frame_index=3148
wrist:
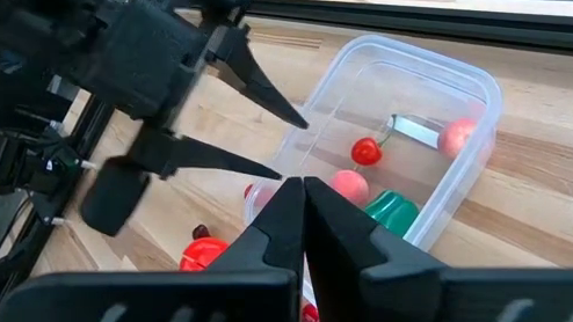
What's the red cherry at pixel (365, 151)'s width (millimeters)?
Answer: 26 millimeters
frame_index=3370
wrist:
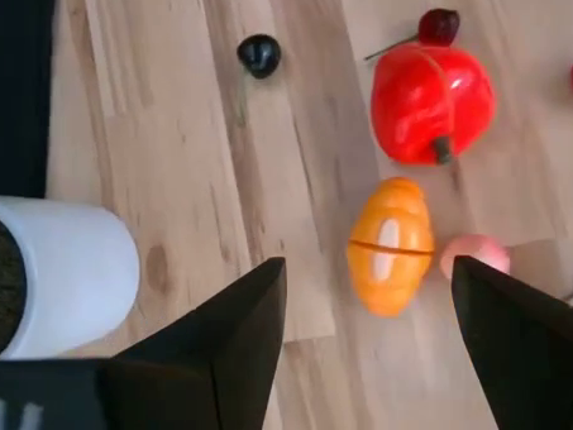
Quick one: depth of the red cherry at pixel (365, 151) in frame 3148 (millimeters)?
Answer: 316 millimeters
